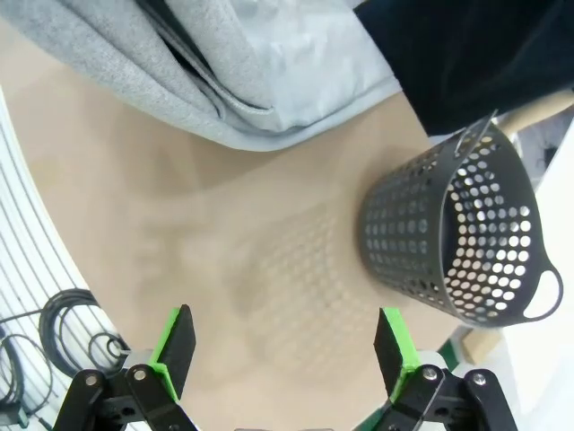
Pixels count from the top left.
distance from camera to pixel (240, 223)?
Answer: about 425mm
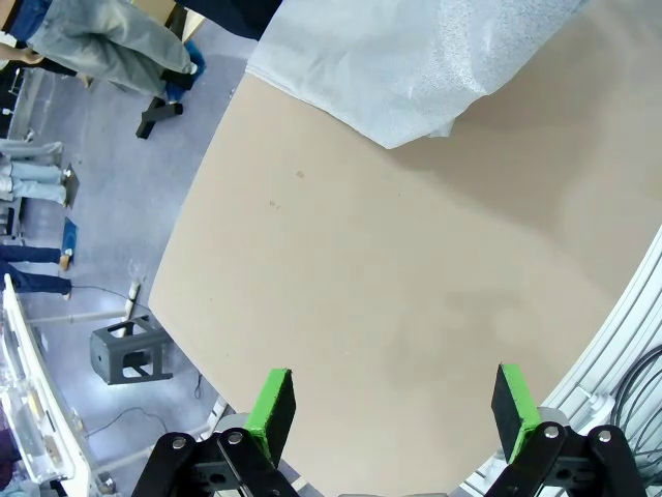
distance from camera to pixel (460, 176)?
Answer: about 381mm
